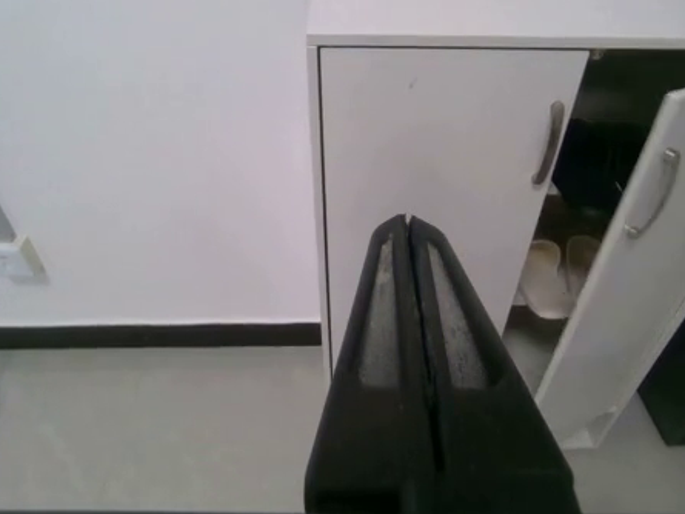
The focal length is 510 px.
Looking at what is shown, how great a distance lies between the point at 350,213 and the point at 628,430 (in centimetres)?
73.9

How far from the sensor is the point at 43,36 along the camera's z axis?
0.625 m

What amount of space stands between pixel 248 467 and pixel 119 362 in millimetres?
341

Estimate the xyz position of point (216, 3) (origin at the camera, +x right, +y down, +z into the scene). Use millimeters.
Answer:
(-150, -301, 603)

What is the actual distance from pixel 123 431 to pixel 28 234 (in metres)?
0.368

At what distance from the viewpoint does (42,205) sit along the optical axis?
79.1cm

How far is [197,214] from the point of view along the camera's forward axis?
0.807 meters

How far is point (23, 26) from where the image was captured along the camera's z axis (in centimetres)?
61.8

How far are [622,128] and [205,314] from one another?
2.480 feet

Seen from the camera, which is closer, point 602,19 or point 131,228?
point 602,19

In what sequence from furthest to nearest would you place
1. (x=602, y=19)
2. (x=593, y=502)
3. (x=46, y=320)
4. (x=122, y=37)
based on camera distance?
(x=46, y=320)
(x=593, y=502)
(x=122, y=37)
(x=602, y=19)

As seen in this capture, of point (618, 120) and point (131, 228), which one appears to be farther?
point (131, 228)

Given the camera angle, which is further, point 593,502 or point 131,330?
point 131,330

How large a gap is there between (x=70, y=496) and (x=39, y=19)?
69.9 centimetres

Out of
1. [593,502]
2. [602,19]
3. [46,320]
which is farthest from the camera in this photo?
[46,320]

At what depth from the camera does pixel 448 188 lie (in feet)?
1.567

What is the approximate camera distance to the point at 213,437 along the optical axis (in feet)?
2.896

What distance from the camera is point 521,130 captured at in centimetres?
43.9

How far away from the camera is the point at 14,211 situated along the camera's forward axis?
799 mm

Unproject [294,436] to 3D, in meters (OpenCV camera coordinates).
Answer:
(-0.083, 0.313, 0.884)

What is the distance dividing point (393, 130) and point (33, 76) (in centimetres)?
50.9

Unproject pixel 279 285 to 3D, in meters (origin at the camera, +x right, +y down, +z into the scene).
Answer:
(-0.114, 0.051, 0.917)

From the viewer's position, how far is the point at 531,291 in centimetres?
68.5
